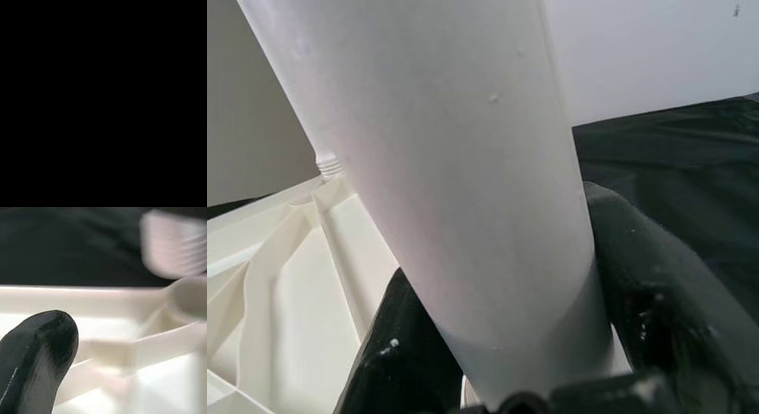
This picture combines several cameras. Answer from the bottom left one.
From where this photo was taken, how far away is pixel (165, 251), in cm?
17.9 centimeters.
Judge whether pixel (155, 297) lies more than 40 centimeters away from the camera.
No.
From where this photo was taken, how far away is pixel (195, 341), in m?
0.180 meters.
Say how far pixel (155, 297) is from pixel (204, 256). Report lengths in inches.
2.0 inches.
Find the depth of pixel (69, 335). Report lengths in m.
0.093 meters.
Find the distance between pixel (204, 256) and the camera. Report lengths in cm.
17.5 centimeters.
